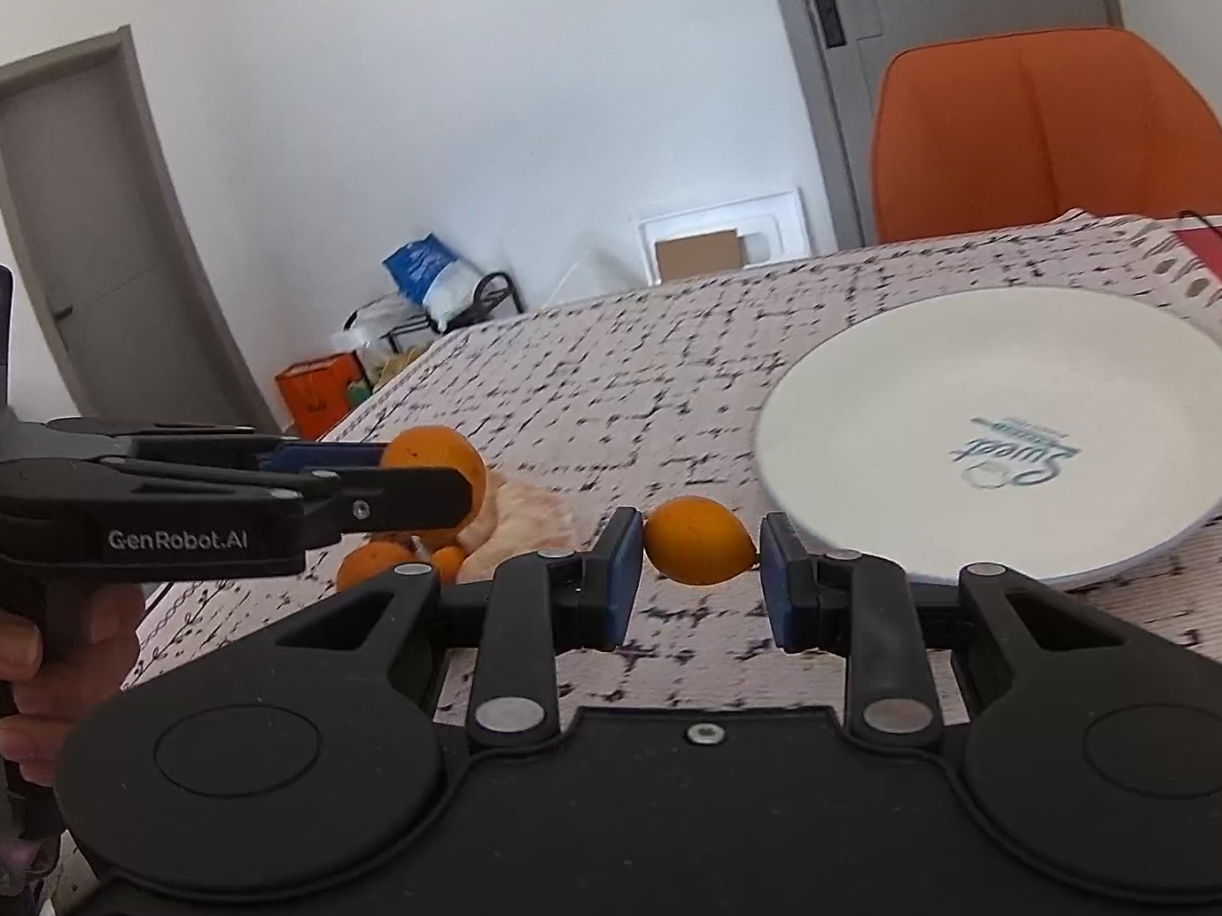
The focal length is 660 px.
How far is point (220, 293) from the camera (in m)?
2.214
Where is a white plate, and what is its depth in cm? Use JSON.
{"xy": [1058, 435], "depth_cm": 25.5}
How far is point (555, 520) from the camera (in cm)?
28.6
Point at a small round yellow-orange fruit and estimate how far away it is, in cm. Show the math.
Pixel: (694, 539)
Opposite edges: (671, 499), (719, 582)
Apparent span = √((719 − 671)² + (582 − 499)²) = 96 px
True span ≈ 2.0 cm
Depth = focal length × true span / apparent span = 660 × 2.0 / 96 = 13.8 cm
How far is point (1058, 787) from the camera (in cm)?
4.2
